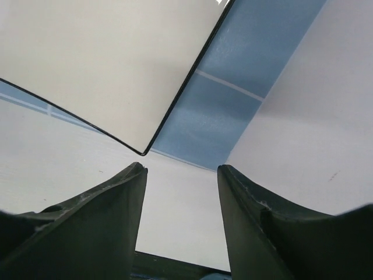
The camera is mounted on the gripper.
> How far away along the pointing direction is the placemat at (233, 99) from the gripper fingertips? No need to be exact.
About 6 cm, forward only.
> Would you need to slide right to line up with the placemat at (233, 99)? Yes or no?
Yes.
